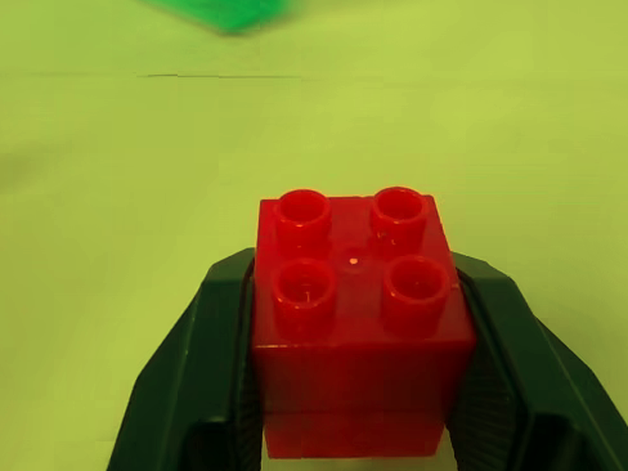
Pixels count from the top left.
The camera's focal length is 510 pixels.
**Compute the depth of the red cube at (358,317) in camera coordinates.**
2.7 inches

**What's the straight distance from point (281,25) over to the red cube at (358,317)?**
8.7 inches

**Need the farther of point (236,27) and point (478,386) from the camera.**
point (236,27)

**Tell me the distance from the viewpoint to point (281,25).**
10.0 inches

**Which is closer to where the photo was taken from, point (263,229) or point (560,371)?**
point (560,371)

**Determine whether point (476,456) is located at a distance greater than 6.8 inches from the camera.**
no

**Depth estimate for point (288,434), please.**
3.2 inches

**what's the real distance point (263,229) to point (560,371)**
1.8 inches

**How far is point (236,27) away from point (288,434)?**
8.8 inches

